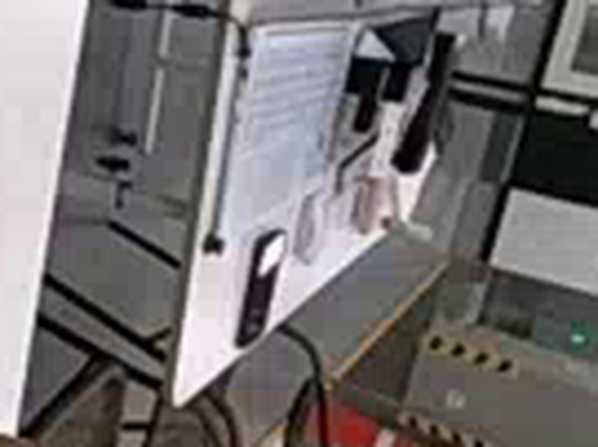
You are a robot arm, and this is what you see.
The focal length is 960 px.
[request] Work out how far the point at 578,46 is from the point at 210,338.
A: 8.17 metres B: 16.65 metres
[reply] A: 8.17 metres
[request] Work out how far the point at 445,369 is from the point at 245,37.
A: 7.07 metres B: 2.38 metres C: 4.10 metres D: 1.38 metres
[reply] A: 7.07 metres
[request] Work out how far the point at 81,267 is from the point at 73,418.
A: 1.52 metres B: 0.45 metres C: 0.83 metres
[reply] C: 0.83 metres
